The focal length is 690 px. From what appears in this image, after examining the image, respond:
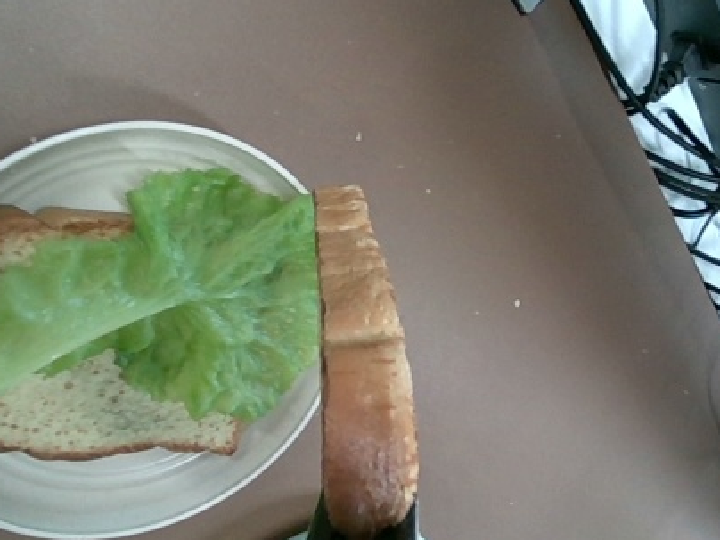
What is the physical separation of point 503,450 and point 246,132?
31.3cm

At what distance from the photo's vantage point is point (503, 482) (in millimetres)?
525

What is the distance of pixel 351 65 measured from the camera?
1.146 feet

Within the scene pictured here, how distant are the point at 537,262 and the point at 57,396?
306mm

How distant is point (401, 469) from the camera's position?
123 mm

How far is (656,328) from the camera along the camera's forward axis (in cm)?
57.3

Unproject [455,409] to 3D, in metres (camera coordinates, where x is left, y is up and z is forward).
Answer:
(-0.066, -0.095, 0.470)

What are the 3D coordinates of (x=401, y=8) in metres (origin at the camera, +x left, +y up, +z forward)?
(-0.022, 0.135, 0.353)

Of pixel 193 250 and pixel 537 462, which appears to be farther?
pixel 537 462

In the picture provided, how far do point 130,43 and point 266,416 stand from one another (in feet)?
0.63

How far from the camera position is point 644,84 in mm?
467

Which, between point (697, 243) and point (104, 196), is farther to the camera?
point (697, 243)

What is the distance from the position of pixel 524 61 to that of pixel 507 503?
0.34m

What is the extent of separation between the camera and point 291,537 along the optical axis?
42.1 cm

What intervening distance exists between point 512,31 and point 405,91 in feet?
0.26

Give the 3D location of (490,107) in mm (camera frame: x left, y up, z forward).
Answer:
(-78, 96, 404)

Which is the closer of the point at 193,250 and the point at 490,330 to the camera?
the point at 193,250

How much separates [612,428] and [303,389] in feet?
1.09

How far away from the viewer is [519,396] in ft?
1.65

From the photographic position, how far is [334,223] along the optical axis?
0.619 feet

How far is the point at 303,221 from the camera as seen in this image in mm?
318

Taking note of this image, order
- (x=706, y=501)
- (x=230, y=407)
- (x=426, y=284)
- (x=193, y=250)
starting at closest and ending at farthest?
1. (x=193, y=250)
2. (x=230, y=407)
3. (x=426, y=284)
4. (x=706, y=501)

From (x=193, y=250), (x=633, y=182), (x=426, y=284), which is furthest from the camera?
(x=633, y=182)
